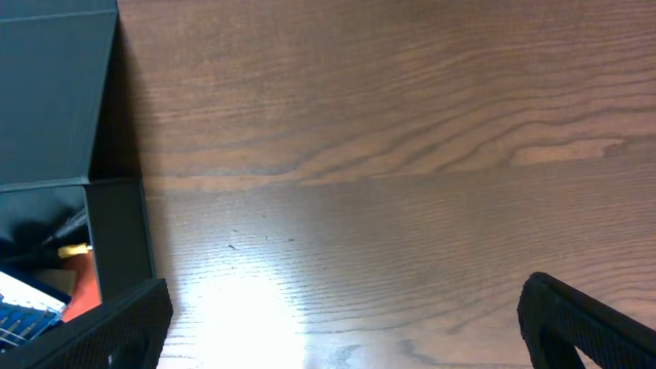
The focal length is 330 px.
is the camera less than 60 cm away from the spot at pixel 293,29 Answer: yes
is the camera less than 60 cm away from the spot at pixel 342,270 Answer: yes
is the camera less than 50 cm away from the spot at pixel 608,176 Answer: yes
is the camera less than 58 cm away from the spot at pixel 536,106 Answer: yes
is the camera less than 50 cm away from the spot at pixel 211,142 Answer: yes
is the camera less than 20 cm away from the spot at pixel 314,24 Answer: no
